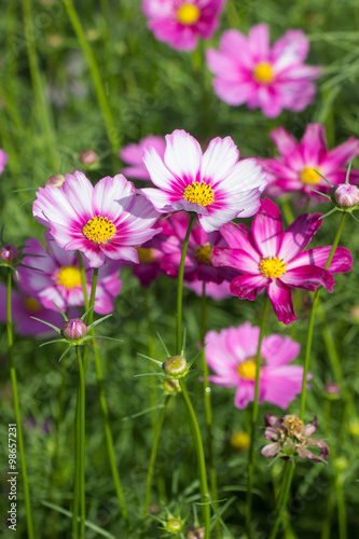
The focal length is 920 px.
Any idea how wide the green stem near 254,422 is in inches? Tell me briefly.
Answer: The true width of the green stem near 254,422 is 0.1in.
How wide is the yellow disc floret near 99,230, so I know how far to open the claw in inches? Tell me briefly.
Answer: The width of the yellow disc floret near 99,230 is 0.7in.
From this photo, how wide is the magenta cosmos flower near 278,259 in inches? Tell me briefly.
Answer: A grasp on the magenta cosmos flower near 278,259 requires a jaw opening of about 2.8in.
